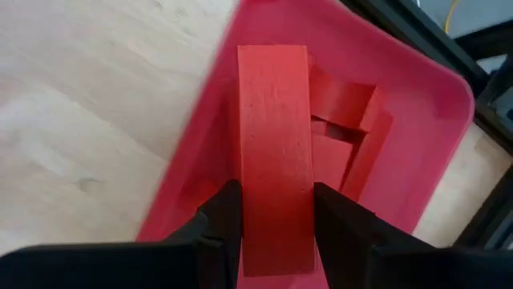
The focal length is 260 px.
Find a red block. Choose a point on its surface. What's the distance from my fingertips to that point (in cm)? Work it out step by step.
Where the fingertips would meet: pixel (282, 190), depth: about 10.9 cm
Red block: pixel (275, 139), depth: about 9.2 cm
Forward = object depth - fingertip depth = 9.2 - 10.9 = -1.7 cm
Right of the fingertips: about -0.4 cm
Down from the fingertips: about -2.1 cm
Distance = sqrt(forward^2 + right^2 + down^2) = sqrt((-1.7)^2 + (-0.4)^2 + (-2.1)^2) = 2.7 cm
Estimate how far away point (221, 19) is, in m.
0.169
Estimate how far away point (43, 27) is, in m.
0.155
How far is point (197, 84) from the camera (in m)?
0.173
